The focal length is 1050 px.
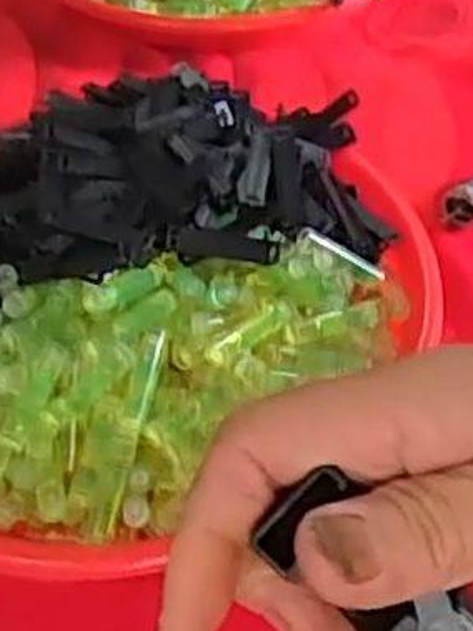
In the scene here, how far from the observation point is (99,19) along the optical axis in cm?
58.1

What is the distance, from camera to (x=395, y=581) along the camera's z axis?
8.63 inches

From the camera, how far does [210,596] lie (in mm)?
230

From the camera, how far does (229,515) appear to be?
0.230 meters

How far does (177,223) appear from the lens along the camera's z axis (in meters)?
0.415

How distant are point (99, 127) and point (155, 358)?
110 mm

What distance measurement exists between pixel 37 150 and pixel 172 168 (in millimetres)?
55

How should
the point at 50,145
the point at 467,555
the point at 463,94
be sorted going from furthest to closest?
the point at 463,94
the point at 50,145
the point at 467,555

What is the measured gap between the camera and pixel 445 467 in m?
0.227

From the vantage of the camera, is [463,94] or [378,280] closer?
[378,280]

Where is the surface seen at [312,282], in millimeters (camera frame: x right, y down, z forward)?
(30, -13, 411)

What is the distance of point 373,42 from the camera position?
60.1 cm

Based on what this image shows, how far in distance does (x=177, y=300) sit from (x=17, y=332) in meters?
0.061

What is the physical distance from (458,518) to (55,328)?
21.7cm

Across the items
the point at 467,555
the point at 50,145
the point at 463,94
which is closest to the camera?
the point at 467,555

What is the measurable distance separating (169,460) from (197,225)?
0.096 metres

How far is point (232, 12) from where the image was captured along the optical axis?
1.874 ft

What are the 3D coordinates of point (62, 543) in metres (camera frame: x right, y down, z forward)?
(-0.060, 0.078, 0.368)

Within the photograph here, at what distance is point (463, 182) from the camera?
0.492 metres

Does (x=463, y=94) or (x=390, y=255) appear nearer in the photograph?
(x=390, y=255)

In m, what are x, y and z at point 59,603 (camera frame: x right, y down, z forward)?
(-0.061, 0.100, 0.373)

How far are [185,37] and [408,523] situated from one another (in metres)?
0.413
